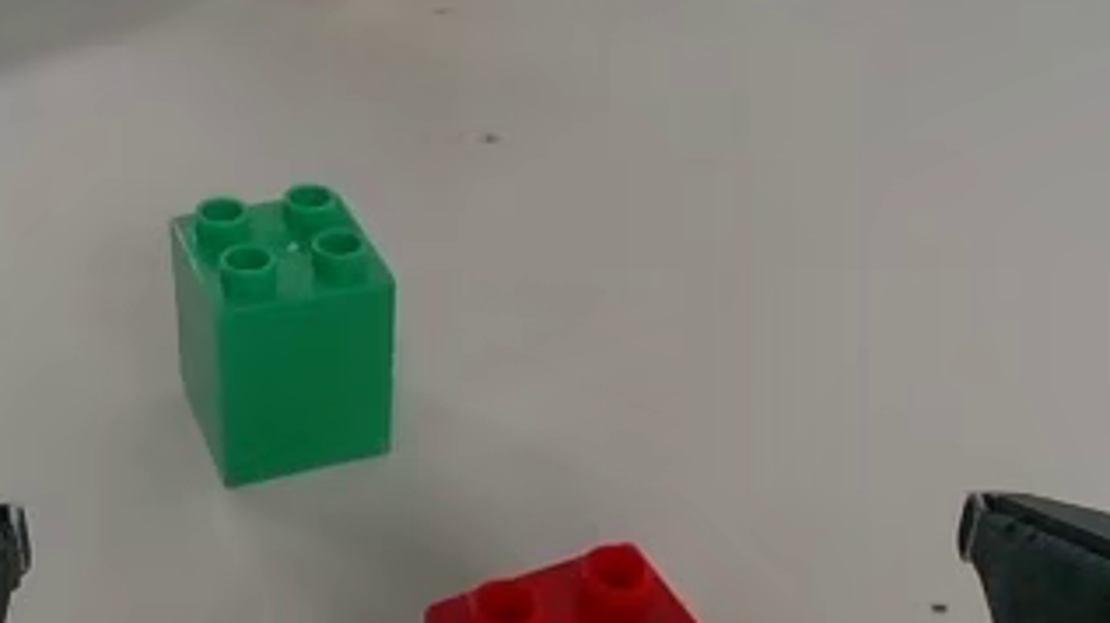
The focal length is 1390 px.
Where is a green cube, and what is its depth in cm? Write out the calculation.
Pixel: (285, 281)
Opposite edges: (269, 204), (309, 467)
Size in pixels = sqrt((309 - 269)^2 + (467 - 204)^2) = 266 px
Physical size: about 4.5 cm
Depth = focal length * physical size / size in pixels = 1390 * 4.5 / 266 = 23.5 cm
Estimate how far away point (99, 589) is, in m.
0.215
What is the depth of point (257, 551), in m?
0.224
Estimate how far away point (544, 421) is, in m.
0.253
